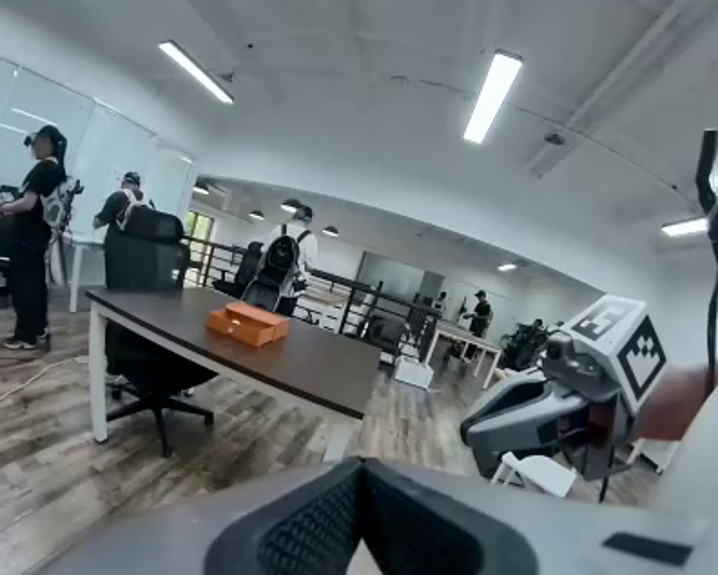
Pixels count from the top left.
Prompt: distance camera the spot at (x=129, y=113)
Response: 277.4 cm

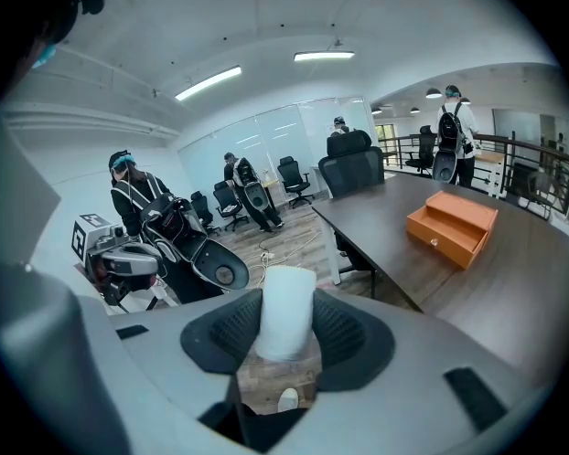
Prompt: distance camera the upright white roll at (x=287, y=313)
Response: 10.0 cm

